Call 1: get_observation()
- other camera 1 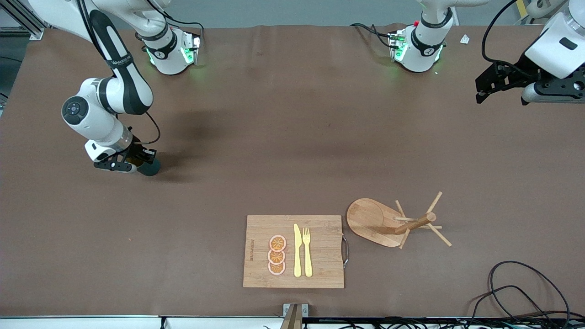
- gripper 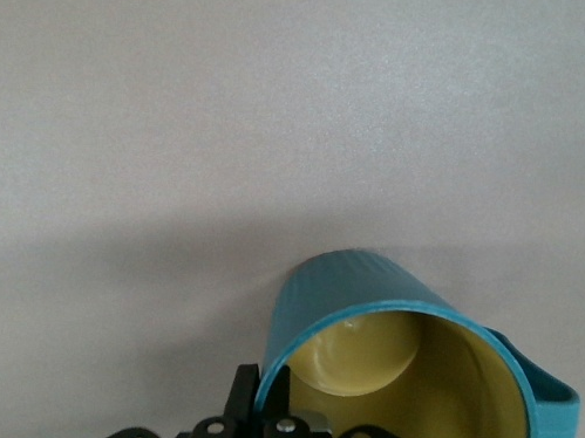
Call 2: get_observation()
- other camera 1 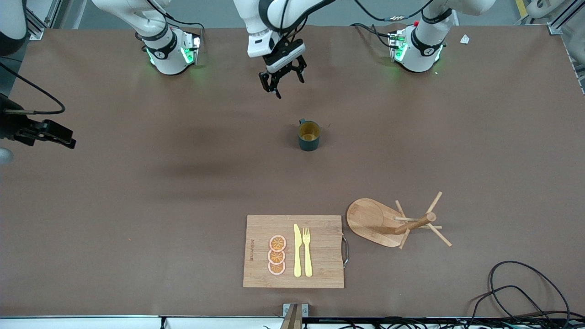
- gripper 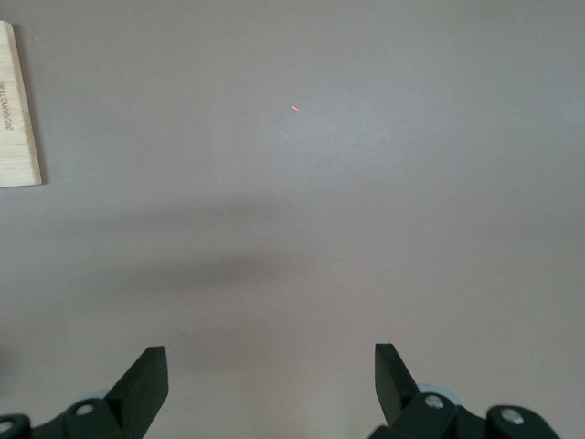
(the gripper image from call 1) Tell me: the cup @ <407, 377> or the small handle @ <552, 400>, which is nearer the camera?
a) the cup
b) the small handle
b)
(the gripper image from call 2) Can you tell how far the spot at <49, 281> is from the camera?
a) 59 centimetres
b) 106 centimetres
a)
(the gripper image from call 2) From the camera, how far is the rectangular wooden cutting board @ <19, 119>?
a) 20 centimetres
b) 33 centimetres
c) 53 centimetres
c)
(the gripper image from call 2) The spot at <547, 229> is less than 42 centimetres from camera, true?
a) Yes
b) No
b)
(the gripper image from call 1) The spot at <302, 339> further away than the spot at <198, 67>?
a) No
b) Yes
a)
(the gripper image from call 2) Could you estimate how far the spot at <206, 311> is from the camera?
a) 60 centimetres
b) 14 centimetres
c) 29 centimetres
a)
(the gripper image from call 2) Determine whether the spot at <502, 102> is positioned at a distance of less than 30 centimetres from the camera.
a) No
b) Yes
a)
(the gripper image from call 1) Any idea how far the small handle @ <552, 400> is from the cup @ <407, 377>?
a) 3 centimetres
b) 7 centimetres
b)
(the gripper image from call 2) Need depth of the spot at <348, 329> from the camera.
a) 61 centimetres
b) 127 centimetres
a)
